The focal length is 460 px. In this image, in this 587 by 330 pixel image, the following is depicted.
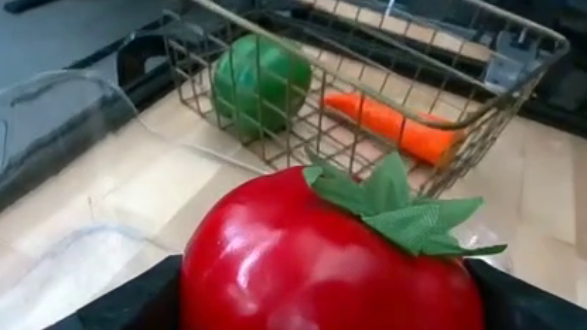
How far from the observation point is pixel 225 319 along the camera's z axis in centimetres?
8.1

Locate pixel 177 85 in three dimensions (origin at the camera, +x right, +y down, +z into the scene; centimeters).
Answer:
(-11.0, -7.4, 43.9)

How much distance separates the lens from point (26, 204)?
1.028 ft

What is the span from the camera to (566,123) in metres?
0.501

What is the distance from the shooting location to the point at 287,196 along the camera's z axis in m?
0.095

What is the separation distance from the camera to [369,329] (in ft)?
0.253

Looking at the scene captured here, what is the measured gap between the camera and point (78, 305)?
0.852ft

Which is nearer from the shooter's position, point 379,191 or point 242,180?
point 379,191

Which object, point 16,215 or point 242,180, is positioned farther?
point 242,180

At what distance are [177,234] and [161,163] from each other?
78 millimetres

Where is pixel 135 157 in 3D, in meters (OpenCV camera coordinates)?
(-0.128, -0.005, 0.368)

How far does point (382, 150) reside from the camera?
424 mm

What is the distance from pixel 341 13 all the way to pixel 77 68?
1.747m

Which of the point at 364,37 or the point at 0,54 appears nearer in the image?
the point at 364,37

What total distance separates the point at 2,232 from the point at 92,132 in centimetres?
11.2

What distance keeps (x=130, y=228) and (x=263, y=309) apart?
0.840 feet

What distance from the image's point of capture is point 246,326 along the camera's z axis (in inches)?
3.10

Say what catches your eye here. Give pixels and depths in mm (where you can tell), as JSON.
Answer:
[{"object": "carrot", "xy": [395, 126]}, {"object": "green pepper", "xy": [260, 81], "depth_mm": 375}, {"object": "shiny red round fruit", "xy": [324, 308], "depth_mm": 77}]
